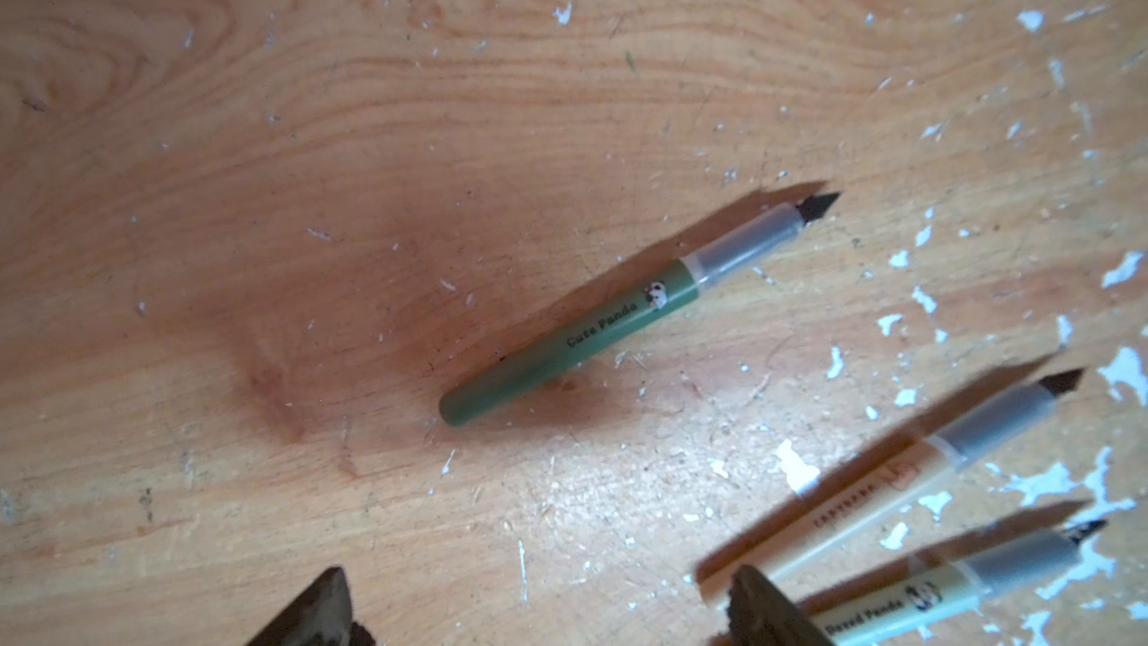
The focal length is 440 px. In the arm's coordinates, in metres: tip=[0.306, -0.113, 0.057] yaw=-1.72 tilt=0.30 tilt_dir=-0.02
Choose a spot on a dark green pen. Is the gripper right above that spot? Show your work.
Dark green pen: at (611, 323)
Spot straight below the gripper: (538, 481)
Offset right in the image ≈ 0.021 m
Offset up in the image ≈ 0.051 m
Image right, in the arm's axes = (cos(yaw), sin(yaw)) = (cos(-1.72), sin(-1.72)) = (-0.149, -0.989)
Image up, in the arm's axes = (-sin(yaw), cos(yaw)) = (0.989, -0.149)
Move = offset right × image right + offset up × image up = 0.021 × (-0.149, -0.989) + 0.051 × (0.989, -0.149) = (0.047, -0.028) m
New position = tip + move = (0.306, -0.113) + (0.047, -0.028) = (0.353, -0.141) m
Distance to move = √(0.047² + (-0.028)²) = 0.055 m
Lined up (within 0.02 m)? 0.055 ≥ 0.02, so no
